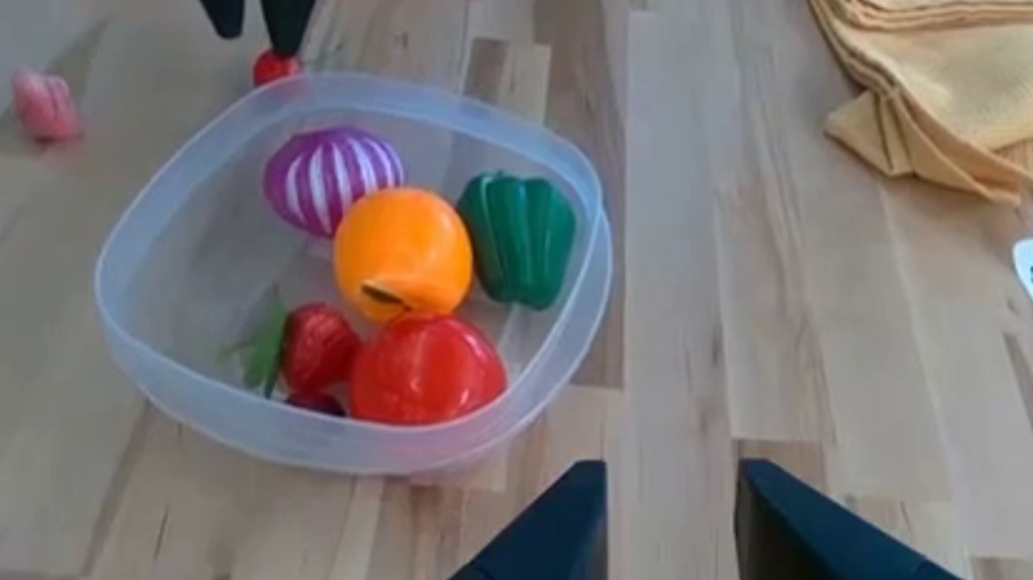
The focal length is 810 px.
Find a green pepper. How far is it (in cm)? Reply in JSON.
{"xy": [516, 211], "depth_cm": 32.5}
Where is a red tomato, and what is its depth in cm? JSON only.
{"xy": [431, 373], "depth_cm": 27.7}
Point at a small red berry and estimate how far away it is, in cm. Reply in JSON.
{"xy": [271, 68], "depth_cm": 39.7}
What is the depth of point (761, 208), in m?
0.405
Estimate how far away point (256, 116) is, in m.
0.390
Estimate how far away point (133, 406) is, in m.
0.299
